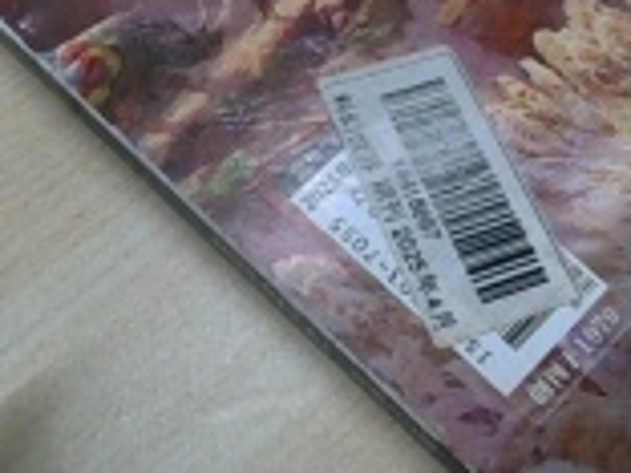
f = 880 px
<question>what's the real distance pixel (159,103) to pixel (58,458)
Answer in inches.</question>
<answer>approximately 1.9 inches</answer>
<question>distance from camera to pixel (159,103) in inches?</question>
<answer>approximately 4.6 inches</answer>
<question>Tell me: pixel (628,6) or pixel (58,458), which is nearer the camera?</question>
<answer>pixel (58,458)</answer>
<question>depth of pixel (248,264)
Answer in inches.</question>
<answer>approximately 4.3 inches</answer>
<question>At what distance from the camera does pixel (507,115) appear in inches?</question>
<answer>approximately 4.7 inches</answer>
<question>How far does the camera sit from pixel (252,398) in inches?</question>
<answer>approximately 4.2 inches</answer>
